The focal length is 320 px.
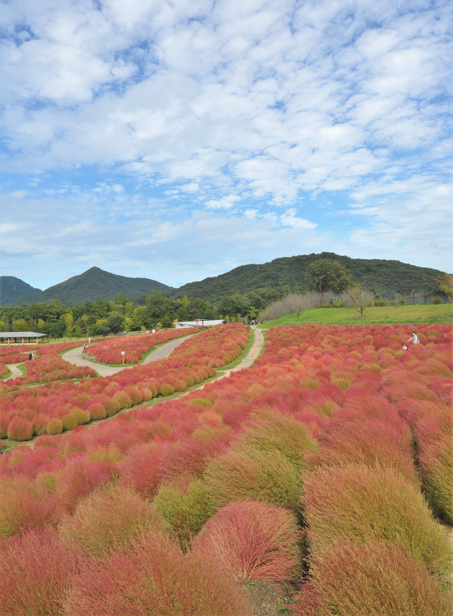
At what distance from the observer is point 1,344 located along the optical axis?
7081 centimetres

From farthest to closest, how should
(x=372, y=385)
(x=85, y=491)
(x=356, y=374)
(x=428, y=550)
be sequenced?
(x=356, y=374) → (x=372, y=385) → (x=85, y=491) → (x=428, y=550)

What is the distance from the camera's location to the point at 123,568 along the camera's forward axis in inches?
79.8

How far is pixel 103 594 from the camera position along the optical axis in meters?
1.95

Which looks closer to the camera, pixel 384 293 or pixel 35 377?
pixel 35 377

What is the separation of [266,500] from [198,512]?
815 mm

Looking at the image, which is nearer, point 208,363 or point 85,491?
point 85,491

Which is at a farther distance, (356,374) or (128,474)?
(356,374)

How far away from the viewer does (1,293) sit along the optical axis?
3578 cm

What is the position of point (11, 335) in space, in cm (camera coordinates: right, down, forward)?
(-4853, 631, 7106)

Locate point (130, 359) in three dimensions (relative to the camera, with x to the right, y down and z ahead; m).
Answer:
(-9.74, 5.17, 31.92)

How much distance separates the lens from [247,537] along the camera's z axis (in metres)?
2.77

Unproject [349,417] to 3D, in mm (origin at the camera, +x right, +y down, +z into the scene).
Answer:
(1916, 1709, 4922)

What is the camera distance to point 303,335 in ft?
84.0

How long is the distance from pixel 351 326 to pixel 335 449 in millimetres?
27120

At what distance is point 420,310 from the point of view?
34.2 m

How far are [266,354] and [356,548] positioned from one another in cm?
1891

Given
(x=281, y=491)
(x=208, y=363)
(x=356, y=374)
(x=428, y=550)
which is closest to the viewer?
(x=428, y=550)

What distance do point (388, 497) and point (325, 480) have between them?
527 millimetres

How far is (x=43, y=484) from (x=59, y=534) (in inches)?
83.4

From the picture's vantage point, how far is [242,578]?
2609 mm

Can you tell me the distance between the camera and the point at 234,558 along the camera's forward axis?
264 cm

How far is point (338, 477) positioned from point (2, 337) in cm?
8796
